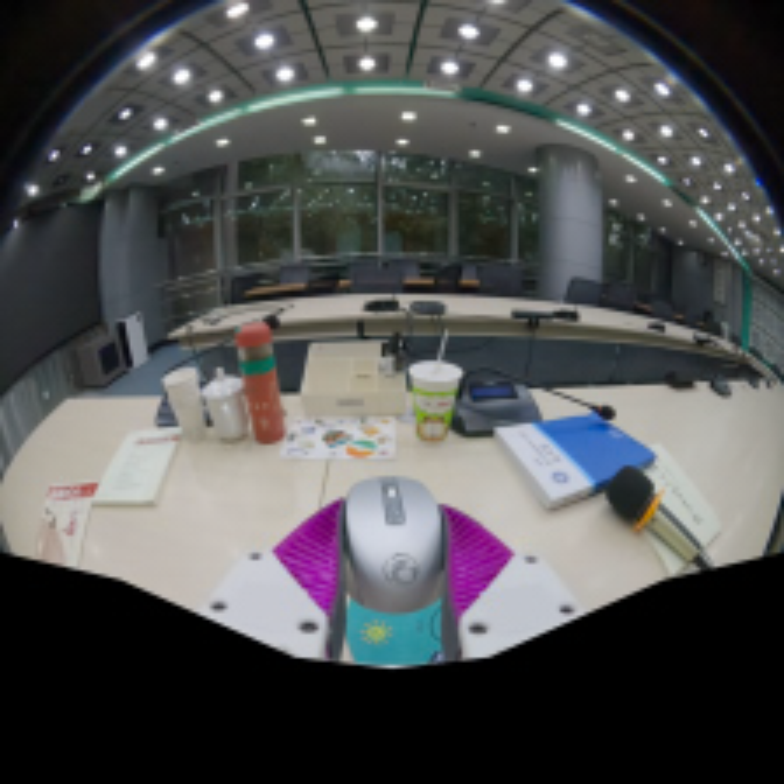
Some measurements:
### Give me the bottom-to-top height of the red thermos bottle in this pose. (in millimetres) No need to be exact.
213 mm.

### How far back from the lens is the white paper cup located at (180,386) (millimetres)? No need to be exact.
488 mm.

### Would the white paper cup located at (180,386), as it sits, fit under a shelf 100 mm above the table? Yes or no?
No.

